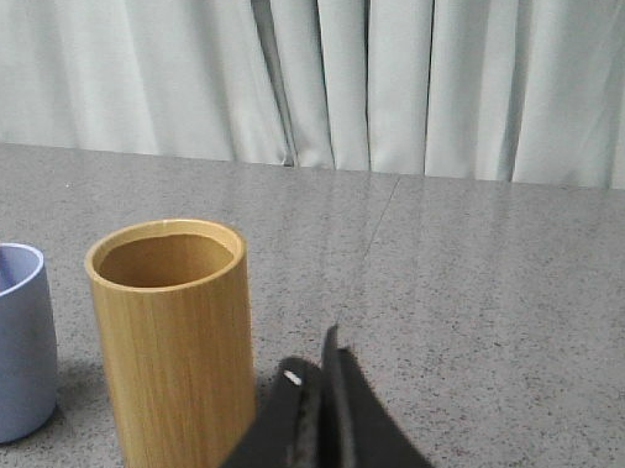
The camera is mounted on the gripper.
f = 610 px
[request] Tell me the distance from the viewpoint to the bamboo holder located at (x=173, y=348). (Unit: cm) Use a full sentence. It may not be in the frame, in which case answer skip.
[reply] The camera sees the bamboo holder located at (x=173, y=348) at a depth of 29.7 cm.
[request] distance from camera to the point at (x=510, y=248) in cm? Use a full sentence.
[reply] The point at (x=510, y=248) appears at a camera distance of 60.1 cm.
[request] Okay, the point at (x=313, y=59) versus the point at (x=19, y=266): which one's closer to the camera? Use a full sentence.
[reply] Of the point at (x=313, y=59) and the point at (x=19, y=266), nearest the camera position is the point at (x=19, y=266).
